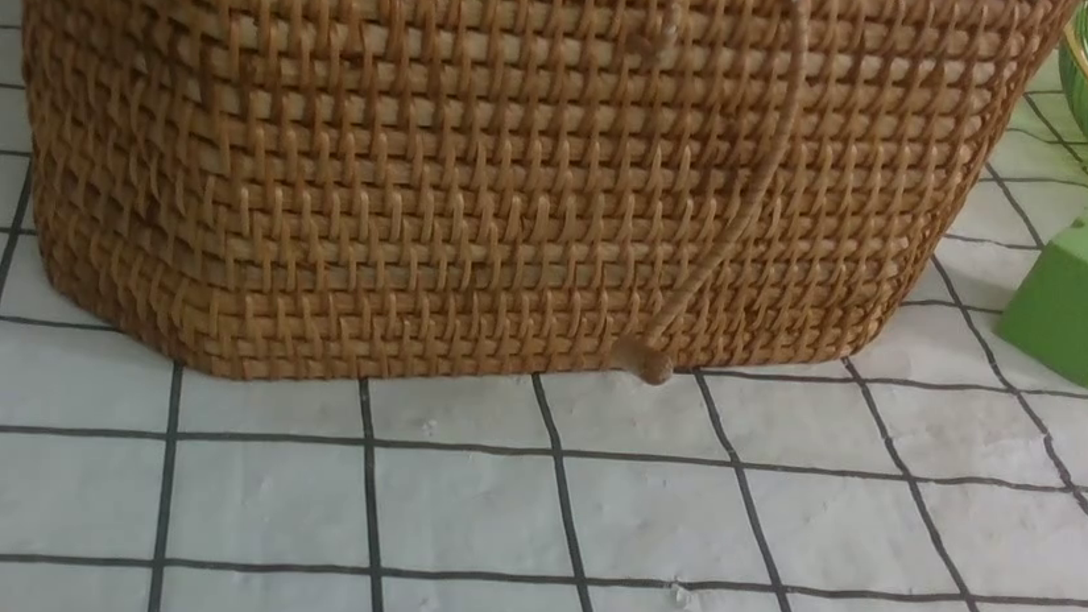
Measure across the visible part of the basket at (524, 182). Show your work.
Real span ≈ 23.8 cm
Edge pixels: (32, 183), (973, 183)
Apparent span = 973 - 32 = 941 px
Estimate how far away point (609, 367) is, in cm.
32.0
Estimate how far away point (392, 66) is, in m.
0.24
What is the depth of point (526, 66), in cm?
25.1
